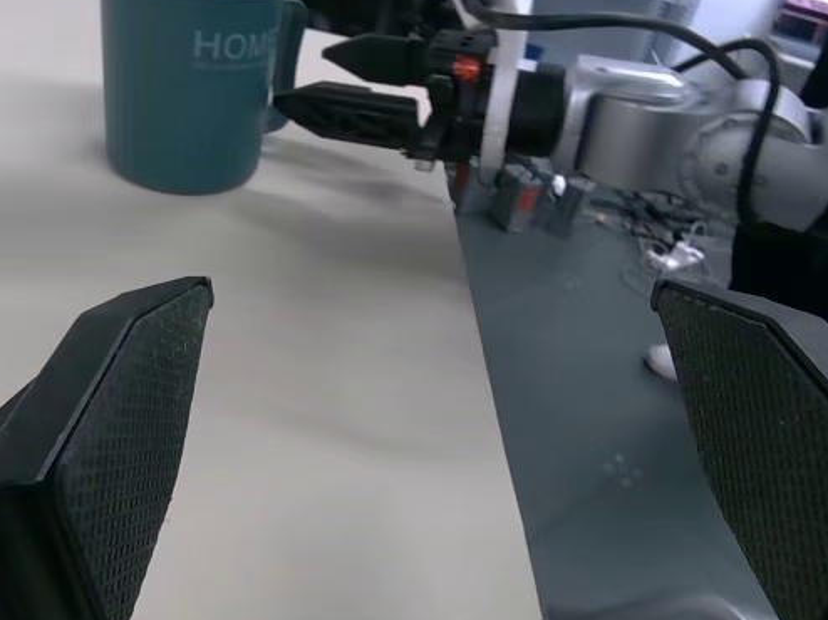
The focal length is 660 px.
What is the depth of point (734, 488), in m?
0.082
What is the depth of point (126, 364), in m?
0.071
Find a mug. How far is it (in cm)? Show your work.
Position in the image: (183, 64)
Edges: (103, 71), (274, 71)
Span in the image = 274 − 103 = 171 px
True span ≈ 7.7 cm
Distance = focal length × true span / span in the image = 660 × 7.7 / 171 = 29.7 cm
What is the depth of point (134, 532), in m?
0.073
